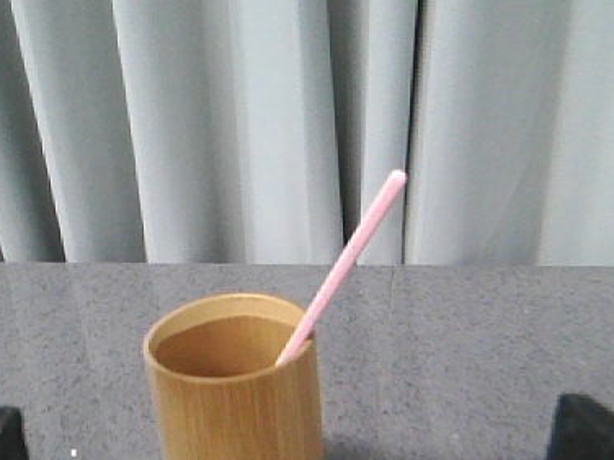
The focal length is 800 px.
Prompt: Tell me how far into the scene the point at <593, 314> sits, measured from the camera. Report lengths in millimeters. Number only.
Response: 619

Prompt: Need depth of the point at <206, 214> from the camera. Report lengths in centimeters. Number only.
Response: 75.0

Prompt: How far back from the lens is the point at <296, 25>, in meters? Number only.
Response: 0.630

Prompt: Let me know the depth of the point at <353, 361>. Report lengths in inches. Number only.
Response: 22.9

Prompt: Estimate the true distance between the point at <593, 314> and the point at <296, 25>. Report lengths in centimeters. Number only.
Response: 31.8

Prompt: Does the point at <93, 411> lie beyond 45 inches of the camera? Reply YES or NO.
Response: NO

